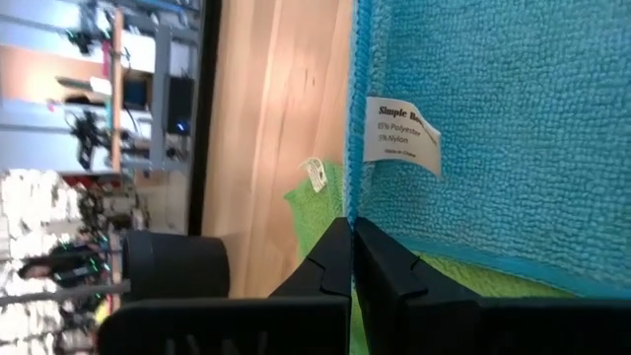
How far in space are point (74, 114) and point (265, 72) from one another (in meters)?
3.285

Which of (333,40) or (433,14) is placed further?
(333,40)

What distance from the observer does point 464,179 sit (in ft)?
0.410

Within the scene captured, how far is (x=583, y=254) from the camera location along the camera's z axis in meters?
0.096

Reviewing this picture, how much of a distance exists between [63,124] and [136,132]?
60.8 centimetres

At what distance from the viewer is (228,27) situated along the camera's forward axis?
35.7 cm

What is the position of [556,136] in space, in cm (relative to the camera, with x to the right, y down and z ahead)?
(7.7, -1.4, 10.2)

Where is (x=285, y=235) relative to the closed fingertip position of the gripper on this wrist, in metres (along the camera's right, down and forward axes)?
(-0.036, 0.024, 0.143)

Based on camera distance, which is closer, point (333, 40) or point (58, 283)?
point (333, 40)

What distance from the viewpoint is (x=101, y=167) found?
288.2cm

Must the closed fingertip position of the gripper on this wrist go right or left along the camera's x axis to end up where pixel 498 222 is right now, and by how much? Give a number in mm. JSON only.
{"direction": "right", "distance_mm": 55}

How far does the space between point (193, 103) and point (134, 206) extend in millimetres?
4496

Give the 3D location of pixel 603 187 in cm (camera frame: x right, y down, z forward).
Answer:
(8.4, 0.2, 9.3)

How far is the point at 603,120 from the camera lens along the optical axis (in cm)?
9.3

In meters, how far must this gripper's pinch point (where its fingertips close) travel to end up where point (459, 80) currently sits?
0.077

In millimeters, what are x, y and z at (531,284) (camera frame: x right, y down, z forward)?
(72, 35, 106)

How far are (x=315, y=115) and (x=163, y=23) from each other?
10.112 feet

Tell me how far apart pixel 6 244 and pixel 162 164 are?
6.469 feet

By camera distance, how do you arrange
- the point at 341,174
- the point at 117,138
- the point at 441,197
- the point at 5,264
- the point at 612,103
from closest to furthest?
the point at 612,103 → the point at 441,197 → the point at 341,174 → the point at 117,138 → the point at 5,264

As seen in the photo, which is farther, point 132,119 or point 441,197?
point 132,119

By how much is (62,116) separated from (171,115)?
3.336ft

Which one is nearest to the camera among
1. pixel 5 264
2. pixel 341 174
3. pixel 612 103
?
pixel 612 103

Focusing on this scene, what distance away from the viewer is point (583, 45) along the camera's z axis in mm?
96

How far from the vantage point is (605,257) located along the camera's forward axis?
9.2 cm

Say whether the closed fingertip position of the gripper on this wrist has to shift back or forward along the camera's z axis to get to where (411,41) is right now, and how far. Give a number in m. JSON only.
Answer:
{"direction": "forward", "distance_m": 0.032}

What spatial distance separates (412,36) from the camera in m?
0.142

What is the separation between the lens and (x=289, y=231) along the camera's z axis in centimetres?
24.8
